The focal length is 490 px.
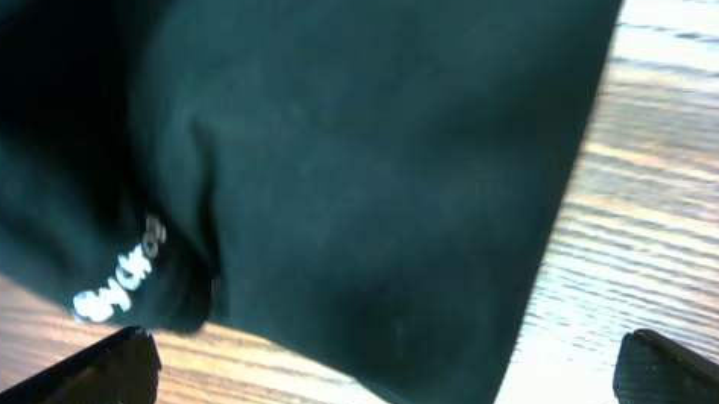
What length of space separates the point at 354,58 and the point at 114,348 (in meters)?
0.113

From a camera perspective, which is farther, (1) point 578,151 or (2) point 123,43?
(2) point 123,43

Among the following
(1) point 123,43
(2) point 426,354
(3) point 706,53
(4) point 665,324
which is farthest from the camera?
(1) point 123,43

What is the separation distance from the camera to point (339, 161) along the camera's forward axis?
0.574 ft

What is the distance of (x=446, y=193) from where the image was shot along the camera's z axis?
16.3 cm

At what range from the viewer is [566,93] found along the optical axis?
0.465 ft

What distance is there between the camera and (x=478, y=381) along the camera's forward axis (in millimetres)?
176

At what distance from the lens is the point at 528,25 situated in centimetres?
13.9

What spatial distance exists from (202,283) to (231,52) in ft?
0.310

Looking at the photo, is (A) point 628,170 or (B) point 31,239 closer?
(A) point 628,170

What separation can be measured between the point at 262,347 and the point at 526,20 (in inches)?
6.53

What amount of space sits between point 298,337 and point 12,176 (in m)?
0.119

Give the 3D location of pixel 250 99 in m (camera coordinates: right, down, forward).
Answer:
(-0.040, -0.038, 0.183)

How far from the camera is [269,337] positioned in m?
0.212

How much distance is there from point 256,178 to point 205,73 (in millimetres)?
44

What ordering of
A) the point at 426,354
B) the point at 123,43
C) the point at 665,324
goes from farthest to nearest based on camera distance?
the point at 123,43, the point at 426,354, the point at 665,324

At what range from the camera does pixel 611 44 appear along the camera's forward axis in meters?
0.135

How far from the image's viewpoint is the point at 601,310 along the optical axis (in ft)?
0.503

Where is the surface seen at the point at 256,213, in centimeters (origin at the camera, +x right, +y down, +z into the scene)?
(-4.0, 0.4, 19.5)

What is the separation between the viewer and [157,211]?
20.8 cm

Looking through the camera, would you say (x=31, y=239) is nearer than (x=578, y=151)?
No

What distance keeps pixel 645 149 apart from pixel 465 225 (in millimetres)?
58

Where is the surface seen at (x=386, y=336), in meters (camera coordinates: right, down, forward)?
(0.010, 0.050, 0.186)
